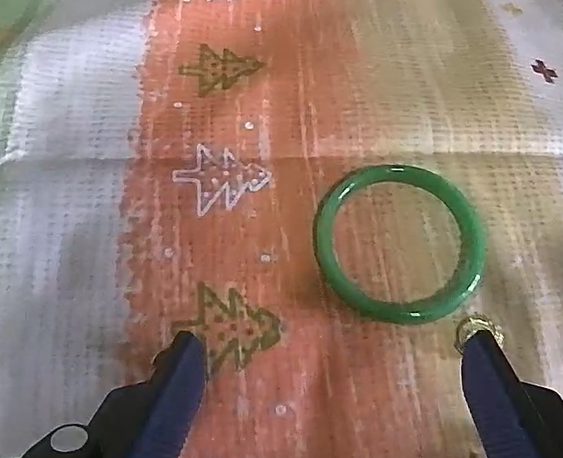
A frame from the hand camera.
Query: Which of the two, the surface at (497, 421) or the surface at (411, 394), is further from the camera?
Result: surface at (411, 394)
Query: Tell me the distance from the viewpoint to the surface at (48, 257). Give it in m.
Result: 0.198
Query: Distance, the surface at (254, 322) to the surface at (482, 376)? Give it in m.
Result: 0.111
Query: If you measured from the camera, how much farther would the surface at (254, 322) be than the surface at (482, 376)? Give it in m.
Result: 0.097
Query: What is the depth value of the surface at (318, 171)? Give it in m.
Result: 0.231
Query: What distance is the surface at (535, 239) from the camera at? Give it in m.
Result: 0.223
